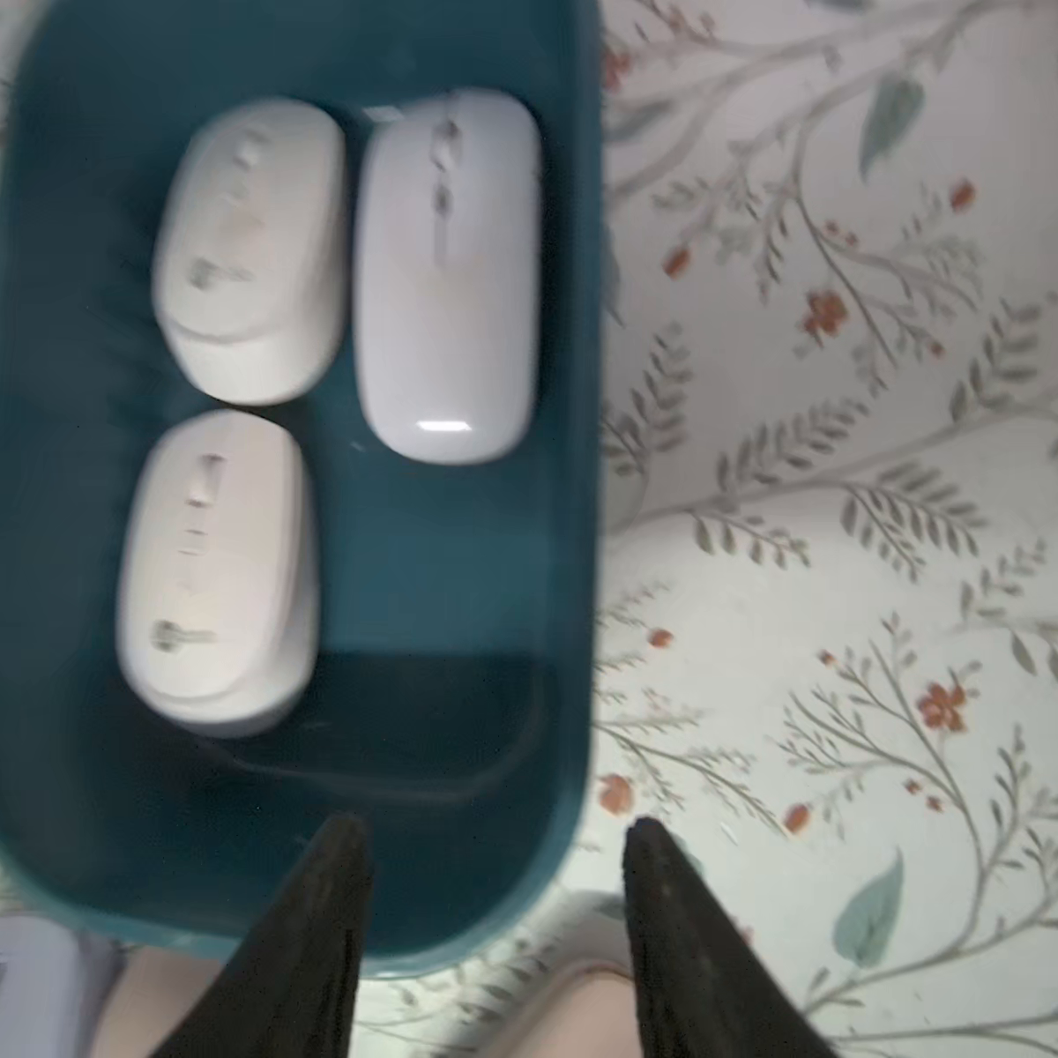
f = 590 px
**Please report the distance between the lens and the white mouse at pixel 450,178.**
17.7 centimetres

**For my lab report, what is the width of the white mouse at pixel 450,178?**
5.5 centimetres

